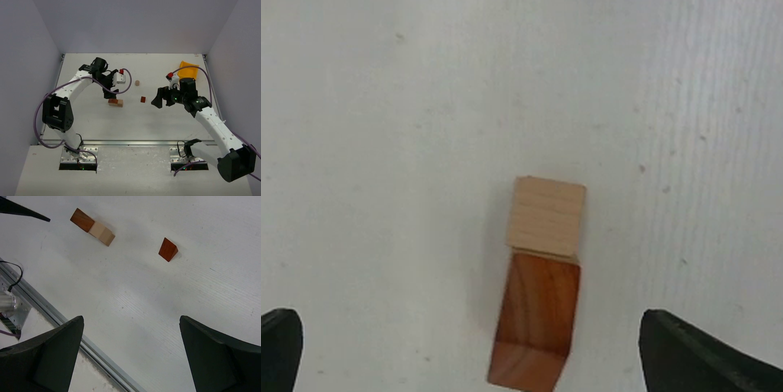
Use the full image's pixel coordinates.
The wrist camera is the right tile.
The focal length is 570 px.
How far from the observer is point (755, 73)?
11.21 inches

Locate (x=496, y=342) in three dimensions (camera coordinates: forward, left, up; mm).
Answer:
(243, 11, -64)

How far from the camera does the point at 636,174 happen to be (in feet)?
0.940

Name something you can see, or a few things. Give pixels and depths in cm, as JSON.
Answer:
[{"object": "brown block", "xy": [533, 327], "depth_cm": 24.3}]

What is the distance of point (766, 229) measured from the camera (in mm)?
285

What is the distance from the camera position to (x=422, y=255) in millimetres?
289

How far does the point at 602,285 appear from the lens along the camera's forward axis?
0.287m

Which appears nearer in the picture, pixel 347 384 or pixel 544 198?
pixel 544 198

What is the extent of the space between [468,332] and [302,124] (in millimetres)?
136

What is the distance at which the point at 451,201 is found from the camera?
289 mm

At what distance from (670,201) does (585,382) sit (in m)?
0.103

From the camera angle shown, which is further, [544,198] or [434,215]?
[434,215]

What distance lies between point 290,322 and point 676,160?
0.208m

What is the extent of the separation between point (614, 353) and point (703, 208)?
8.6cm

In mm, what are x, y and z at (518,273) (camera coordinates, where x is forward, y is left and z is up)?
(243, 2, -34)

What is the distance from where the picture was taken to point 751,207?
0.285 meters

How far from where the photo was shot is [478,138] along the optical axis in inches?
11.34
